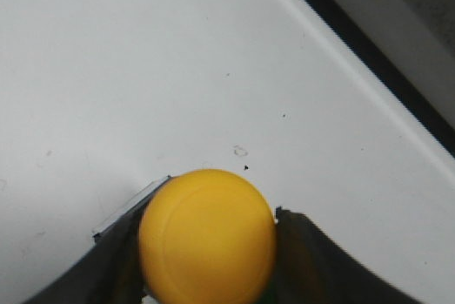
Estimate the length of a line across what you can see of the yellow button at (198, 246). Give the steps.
Physical size ≈ 3.7 cm
Edge pixels: (139, 246), (275, 246)
Apparent size = 275 - 139 = 136 px
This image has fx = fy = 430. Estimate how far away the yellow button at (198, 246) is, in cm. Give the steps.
Depth = focal length · physical size / apparent size = 430 · 3.7 / 136 = 11.7 cm
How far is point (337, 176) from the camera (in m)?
0.28
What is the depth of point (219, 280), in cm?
11.0
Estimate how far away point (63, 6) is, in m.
0.23
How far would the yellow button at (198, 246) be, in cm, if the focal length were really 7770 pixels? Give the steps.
Depth = focal length · physical size / apparent size = 7770 · 3.7 / 136 = 211.4 cm
